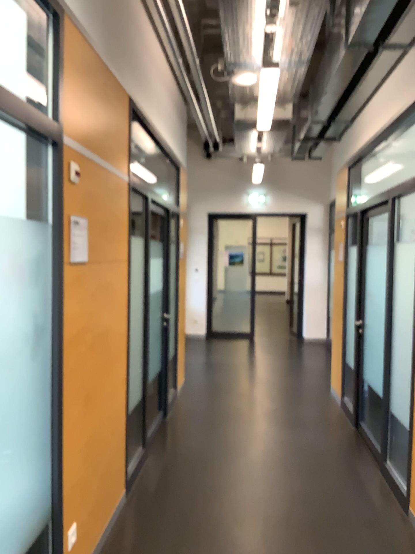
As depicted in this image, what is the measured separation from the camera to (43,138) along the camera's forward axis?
1782mm

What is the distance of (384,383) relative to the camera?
348cm

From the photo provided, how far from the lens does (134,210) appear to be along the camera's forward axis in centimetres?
375

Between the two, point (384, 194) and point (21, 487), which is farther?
point (384, 194)

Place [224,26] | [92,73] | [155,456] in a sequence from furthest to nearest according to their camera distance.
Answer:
1. [155,456]
2. [224,26]
3. [92,73]

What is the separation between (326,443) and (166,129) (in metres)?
3.03

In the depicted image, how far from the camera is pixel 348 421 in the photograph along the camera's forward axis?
448 cm

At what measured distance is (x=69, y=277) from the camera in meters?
2.04

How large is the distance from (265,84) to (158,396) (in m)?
3.03

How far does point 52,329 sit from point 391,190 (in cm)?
276

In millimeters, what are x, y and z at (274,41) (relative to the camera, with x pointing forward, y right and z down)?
(3455, 502, -1698)

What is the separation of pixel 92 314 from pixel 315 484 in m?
2.06

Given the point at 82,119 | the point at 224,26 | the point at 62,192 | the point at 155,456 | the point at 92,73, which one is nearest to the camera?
the point at 62,192

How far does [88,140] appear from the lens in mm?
2256

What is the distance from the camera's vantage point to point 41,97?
1871 millimetres

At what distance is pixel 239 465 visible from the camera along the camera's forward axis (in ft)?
11.6

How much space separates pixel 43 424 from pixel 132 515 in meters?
1.35

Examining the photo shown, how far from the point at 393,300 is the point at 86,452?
2274 mm

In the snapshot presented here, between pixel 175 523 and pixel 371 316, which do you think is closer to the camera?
pixel 175 523

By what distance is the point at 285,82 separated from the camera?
165 inches

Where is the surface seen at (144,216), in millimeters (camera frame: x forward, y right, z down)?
(3994, -529, -466)

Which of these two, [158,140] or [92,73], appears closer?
[92,73]

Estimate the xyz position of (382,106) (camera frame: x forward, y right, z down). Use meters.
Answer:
(3.63, 1.37, -1.28)
